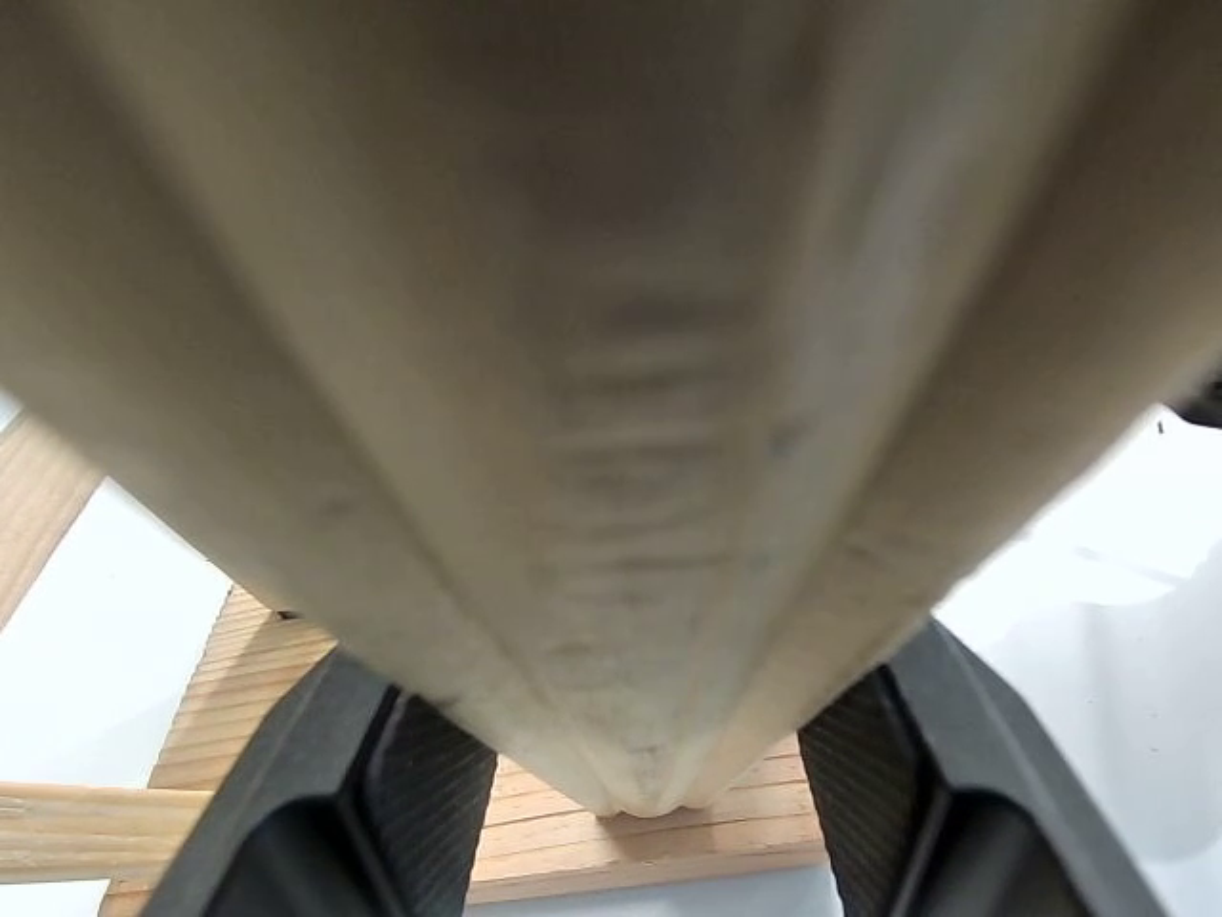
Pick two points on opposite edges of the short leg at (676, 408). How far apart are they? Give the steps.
True size: about 7.5 cm
Endpoints: (31, 408), (1150, 408)
Apparent size = 1150 - 31 = 1119 px
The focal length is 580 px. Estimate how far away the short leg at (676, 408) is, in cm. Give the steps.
Depth = focal length * true size / apparent size = 580 * 7.5 / 1119 = 3.9 cm
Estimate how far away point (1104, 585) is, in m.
0.202
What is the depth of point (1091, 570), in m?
0.206
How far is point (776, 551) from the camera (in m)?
0.047
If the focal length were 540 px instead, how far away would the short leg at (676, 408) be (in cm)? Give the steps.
Depth = focal length * true size / apparent size = 540 * 7.5 / 1119 = 3.6 cm
